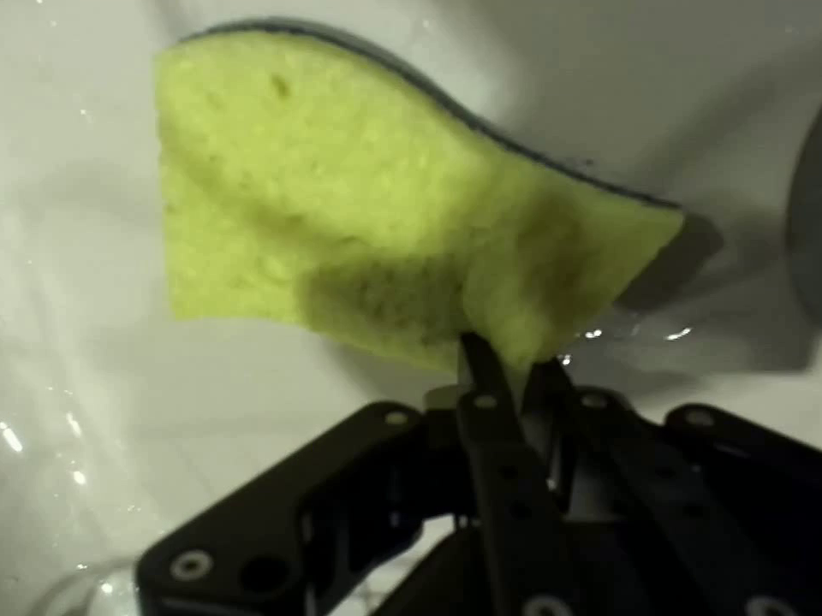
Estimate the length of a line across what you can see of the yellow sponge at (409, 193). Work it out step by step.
True size: about 7.2 cm
Edges: (374, 354), (433, 85)
Size in the image = sqrt((433 - 374)^2 + (354 - 85)^2) = 275 px
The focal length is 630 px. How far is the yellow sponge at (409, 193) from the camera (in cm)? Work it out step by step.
Distance = focal length * true size / size in the image = 630 * 7.2 / 275 = 16.5 cm
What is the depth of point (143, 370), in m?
0.21
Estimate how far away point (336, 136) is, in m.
0.15
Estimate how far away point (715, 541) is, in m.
0.08
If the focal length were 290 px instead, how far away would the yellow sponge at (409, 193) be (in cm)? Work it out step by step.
Distance = focal length * true size / size in the image = 290 * 7.2 / 275 = 7.6 cm
